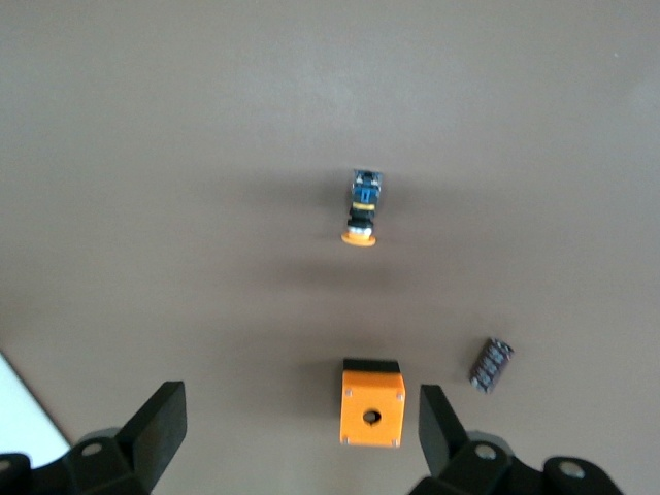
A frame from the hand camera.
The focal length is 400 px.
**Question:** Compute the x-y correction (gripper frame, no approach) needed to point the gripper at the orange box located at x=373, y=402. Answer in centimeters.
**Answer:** right 6.1 cm, down 15.2 cm

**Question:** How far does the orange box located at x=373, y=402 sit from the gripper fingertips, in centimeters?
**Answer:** about 32.6 cm

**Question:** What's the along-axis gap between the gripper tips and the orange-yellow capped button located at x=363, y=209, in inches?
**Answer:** about 10.6 in

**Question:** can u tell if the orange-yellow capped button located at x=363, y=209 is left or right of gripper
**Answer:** right

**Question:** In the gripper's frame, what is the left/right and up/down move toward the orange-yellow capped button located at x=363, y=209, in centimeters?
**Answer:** right 4.6 cm, up 7.1 cm

